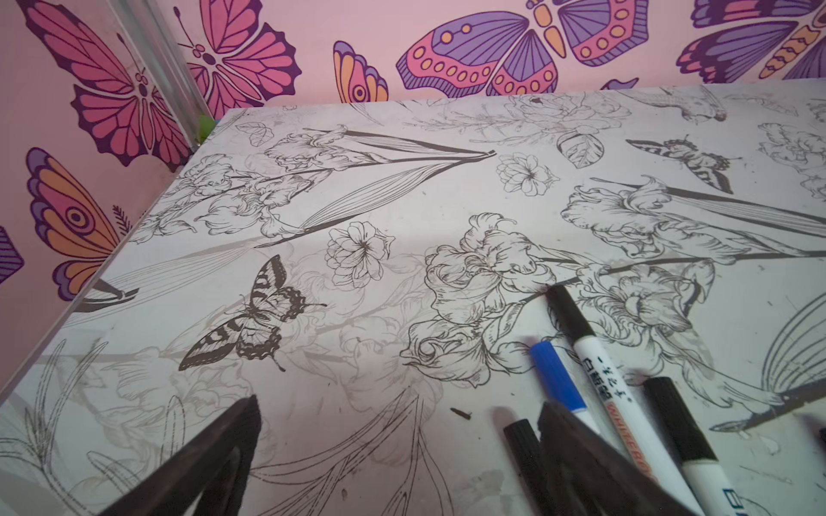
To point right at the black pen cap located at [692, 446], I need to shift 13.7cm to the right and 4.7cm down.
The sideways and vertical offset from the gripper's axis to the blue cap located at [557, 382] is 8.5cm to the right and 3.6cm down.
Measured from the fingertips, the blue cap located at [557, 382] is 10.2cm away.
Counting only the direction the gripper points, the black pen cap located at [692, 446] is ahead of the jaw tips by 1.9cm.
